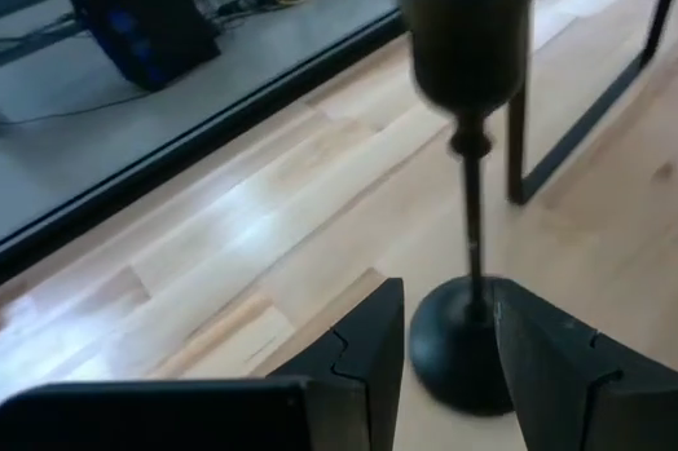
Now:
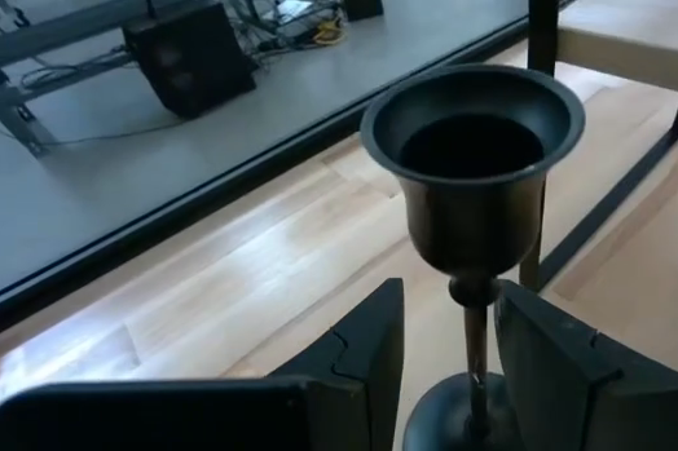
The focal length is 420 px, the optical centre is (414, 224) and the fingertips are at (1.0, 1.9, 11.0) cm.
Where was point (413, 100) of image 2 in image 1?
out of view
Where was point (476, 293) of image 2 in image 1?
[471, 139]
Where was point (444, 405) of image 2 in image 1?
[445, 299]
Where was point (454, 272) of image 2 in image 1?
[452, 109]
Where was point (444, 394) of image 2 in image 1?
[443, 295]
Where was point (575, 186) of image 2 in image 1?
[554, 109]
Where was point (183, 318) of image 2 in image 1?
[188, 254]
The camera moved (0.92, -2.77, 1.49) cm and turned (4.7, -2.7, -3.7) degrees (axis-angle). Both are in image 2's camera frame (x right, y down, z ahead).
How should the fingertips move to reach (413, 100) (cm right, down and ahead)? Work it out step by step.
In image 1: out of view, so can't triangulate
Estimated depth ≈ 9.0 cm
Right of the camera = (x − centre x) × depth ÷ focal length = (413 − 414) × 9.0 ÷ 420 = 0.0 cm
Down from the camera = (y − centre y) × depth ÷ focal length = (100 − 224) × 9.0 ÷ 420 = -2.7 cm
From the fingertips = (right, down, depth) − fingertips = (0.0, -2.7, 9.0) − (1.0, 1.9, 11.0) = (-1.0, -4.6, -2.0) cm
Between the fingers? no
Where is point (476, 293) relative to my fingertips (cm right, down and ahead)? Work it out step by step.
In image 1: (471, 139)
Lens distortion: small
Without the rotation = (471, 139) rotated by (-4.7, 2.7, 3.7) degrees = (495, 178)
Parallax in y = 178 − 293 = -115 px
Pixels from centre = 178 − 224 = -46 px
Depth = (focal length × move down − pixels from centre × move ahead) ÷ parallax = (420 × (-2.77) − (-46) × 1.49) ÷ (-115) = (-1163.4 − (-68.54)) ÷ (-115) = -1094.86 ÷ (-115) = 9.5 cm
Right of the camera = (x − centre x) × depth ÷ focal length = (476 − 414) × 9.5 ÷ 420 = 1.4 cm
Down from the camera = (y − centre y) × depth ÷ focal length = (293 − 224) × 9.5 ÷ 420 = 1.6 cm
From the fingertips = (right, down, depth) − fingertips = (1.4, 1.6, 9.5) − (1.0, 1.9, 11.0) = (0.4, -0.3, -1.5) cm
Between the fingers? yes
